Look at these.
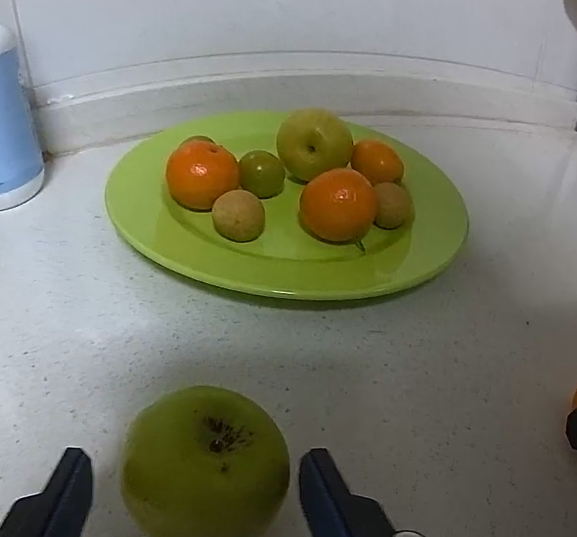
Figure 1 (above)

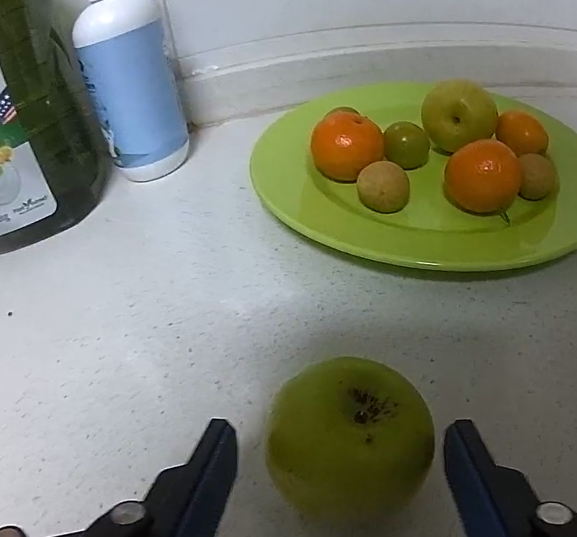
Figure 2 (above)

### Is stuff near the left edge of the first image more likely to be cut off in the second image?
no

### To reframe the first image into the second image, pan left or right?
left

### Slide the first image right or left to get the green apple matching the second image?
right

